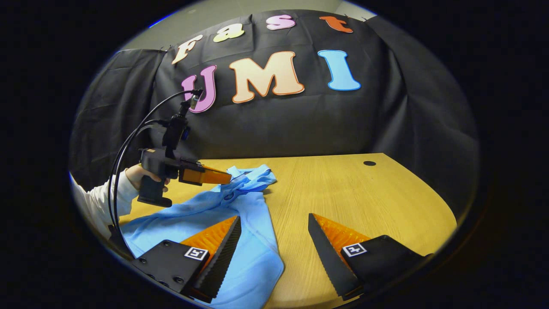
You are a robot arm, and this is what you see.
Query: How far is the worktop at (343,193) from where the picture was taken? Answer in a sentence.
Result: In camera coordinates, the worktop at (343,193) has a depth of 0.320 meters.
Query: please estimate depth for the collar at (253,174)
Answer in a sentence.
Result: The z-distance from the camera to the collar at (253,174) is 0.499 meters.
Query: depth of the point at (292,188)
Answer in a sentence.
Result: The z-distance from the camera to the point at (292,188) is 0.385 meters.
